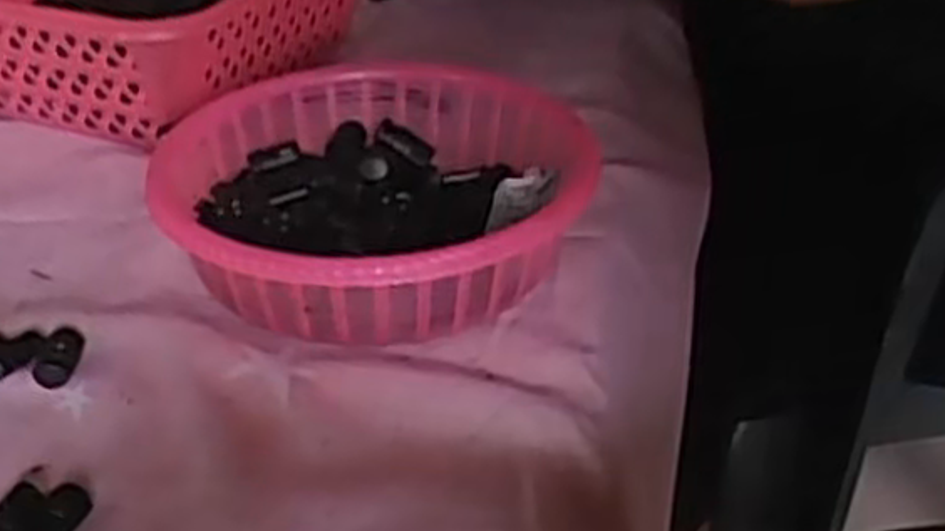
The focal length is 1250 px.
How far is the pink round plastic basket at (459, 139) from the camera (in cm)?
50.7
